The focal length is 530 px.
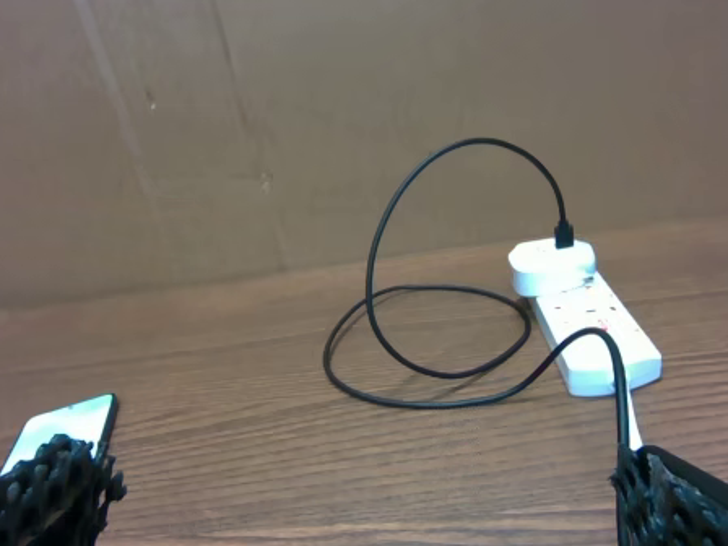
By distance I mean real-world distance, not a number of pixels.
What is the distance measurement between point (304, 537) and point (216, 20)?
492mm

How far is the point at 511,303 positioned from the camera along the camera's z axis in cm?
48.9

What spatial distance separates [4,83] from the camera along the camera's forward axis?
0.59 meters

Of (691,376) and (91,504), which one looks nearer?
(91,504)

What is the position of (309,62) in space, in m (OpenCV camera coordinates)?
(-0.057, -0.221, 0.555)

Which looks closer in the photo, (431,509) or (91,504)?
(91,504)

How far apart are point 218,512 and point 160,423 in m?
0.12

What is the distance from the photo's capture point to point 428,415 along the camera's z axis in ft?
1.23

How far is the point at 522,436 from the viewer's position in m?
0.34

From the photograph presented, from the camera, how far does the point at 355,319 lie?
1.696 feet

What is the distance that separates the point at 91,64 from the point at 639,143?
59.9 cm

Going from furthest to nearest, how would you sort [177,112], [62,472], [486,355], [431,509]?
[177,112] > [486,355] > [431,509] > [62,472]

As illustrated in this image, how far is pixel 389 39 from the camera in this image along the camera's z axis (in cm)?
53.9

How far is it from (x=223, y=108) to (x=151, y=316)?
0.824 ft

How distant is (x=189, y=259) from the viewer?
0.67 m

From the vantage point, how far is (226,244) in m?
0.66

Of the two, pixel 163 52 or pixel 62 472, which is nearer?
pixel 62 472

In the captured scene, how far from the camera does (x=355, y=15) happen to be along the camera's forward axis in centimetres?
53.2

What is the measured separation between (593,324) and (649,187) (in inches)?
10.86

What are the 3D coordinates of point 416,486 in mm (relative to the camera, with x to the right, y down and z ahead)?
(32, 130, 320)

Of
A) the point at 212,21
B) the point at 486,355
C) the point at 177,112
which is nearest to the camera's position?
the point at 486,355

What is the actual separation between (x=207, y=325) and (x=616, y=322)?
15.68 inches

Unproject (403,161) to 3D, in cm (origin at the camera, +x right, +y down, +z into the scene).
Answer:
(4.5, -12.5, 59.4)
